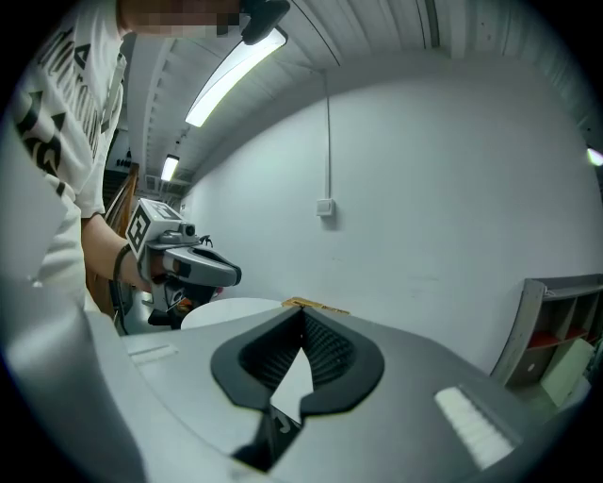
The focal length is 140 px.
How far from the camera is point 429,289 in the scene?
1.568 feet

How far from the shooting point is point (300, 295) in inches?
34.07

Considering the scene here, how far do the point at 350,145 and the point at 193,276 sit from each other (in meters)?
0.881

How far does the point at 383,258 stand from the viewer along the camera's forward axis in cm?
60.4

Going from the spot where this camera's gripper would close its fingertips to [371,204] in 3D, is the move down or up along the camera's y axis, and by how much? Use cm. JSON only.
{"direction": "up", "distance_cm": 21.7}

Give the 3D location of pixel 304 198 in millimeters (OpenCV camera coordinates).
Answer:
(6, -245, 859)

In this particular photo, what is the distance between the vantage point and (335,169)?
0.745m

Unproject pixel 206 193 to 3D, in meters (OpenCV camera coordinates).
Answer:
(-1.523, -0.695, 1.922)

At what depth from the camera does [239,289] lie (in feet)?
4.192

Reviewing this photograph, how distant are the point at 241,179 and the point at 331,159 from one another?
3.161 feet

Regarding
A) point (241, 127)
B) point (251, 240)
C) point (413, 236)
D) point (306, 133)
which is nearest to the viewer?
point (413, 236)

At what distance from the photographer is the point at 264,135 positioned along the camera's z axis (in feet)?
3.726

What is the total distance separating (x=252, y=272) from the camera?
1149 millimetres

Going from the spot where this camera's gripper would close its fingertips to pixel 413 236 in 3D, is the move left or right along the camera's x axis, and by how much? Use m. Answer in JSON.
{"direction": "right", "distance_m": 0.485}

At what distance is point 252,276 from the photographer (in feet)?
3.795

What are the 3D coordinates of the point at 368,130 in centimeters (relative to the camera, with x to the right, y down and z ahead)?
(35.6, -59.0, 62.9)

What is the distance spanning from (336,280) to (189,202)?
3.394m

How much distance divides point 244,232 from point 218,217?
0.672m

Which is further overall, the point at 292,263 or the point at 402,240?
the point at 292,263

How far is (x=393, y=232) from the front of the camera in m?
0.583

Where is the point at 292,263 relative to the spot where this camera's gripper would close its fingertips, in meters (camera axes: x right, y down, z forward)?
(-0.066, 0.112, 0.797)

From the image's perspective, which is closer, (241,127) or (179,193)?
(241,127)

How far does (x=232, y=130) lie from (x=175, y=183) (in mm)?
2398

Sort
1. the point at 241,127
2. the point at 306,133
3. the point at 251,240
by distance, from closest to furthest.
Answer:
the point at 306,133 < the point at 251,240 < the point at 241,127

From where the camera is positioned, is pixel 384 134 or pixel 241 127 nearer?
pixel 384 134

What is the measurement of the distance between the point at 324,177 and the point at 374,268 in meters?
0.560

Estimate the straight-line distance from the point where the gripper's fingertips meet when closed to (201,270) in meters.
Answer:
0.136
